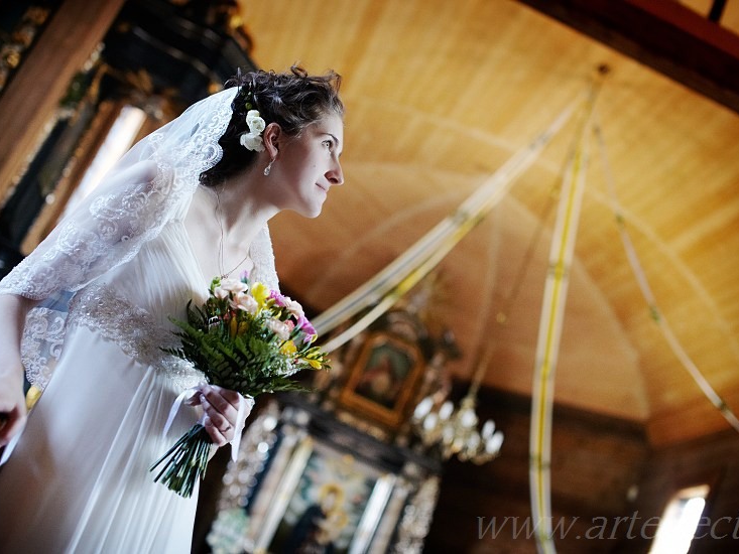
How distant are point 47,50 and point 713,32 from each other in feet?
13.3

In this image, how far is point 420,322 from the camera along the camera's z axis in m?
13.5

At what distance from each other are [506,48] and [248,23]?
256 centimetres

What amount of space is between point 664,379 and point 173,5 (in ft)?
25.8

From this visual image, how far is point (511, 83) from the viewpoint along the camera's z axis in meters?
8.76

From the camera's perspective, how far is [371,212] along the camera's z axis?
1250 centimetres

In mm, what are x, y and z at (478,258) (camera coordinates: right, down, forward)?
(1720, -294, 13129)

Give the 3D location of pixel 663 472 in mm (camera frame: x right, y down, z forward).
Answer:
(3812, 2539, 10748)

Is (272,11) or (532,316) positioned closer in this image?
(272,11)

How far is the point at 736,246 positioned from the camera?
8.46m

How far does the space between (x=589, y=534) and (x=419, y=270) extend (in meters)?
5.78

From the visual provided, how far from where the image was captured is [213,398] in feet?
5.75

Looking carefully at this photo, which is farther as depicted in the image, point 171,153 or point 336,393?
point 336,393

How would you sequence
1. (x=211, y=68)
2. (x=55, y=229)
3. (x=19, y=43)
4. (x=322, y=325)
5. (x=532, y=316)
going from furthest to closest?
(x=532, y=316)
(x=322, y=325)
(x=211, y=68)
(x=19, y=43)
(x=55, y=229)

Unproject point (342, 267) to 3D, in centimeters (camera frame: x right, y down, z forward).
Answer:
(-43, -15, 1327)

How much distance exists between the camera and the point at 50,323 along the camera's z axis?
192 centimetres

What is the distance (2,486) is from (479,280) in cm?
1203

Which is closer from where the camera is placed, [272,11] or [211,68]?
[211,68]

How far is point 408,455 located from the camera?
12.8 metres

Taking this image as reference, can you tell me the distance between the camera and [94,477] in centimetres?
171

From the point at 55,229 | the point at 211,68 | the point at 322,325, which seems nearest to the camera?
the point at 55,229

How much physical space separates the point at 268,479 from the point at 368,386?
224 centimetres

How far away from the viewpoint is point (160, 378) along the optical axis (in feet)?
6.05
